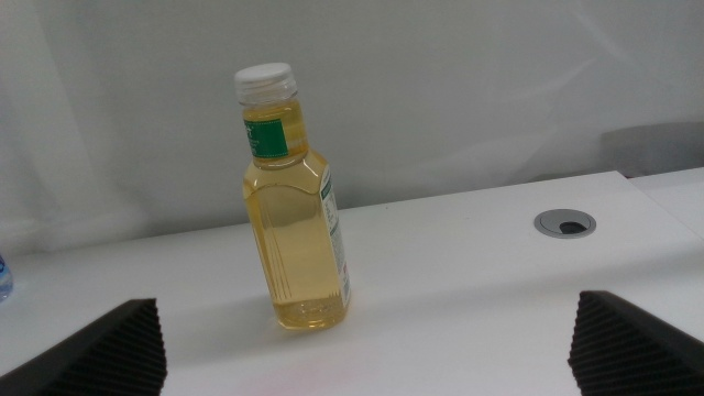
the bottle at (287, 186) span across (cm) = 6
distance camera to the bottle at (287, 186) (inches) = 13
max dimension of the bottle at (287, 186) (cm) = 20
